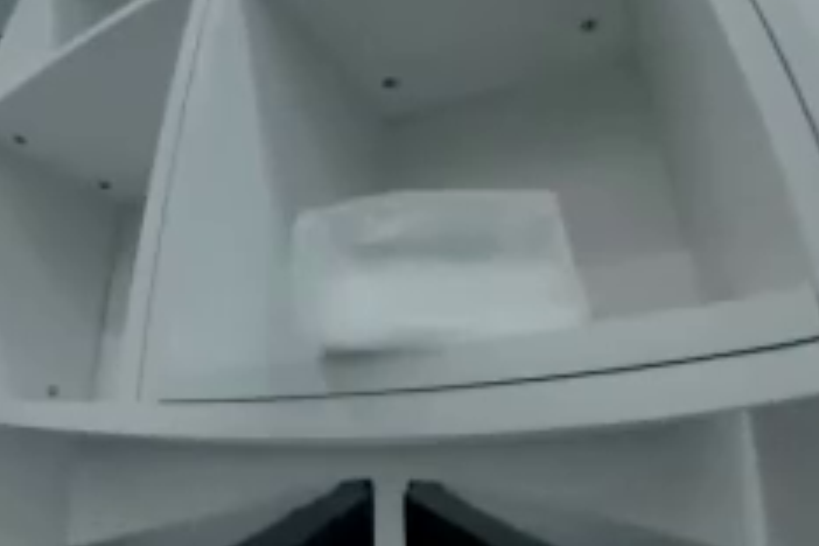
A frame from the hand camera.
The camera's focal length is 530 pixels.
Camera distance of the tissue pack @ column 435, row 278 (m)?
0.193 m

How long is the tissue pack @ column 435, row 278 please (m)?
0.108 m

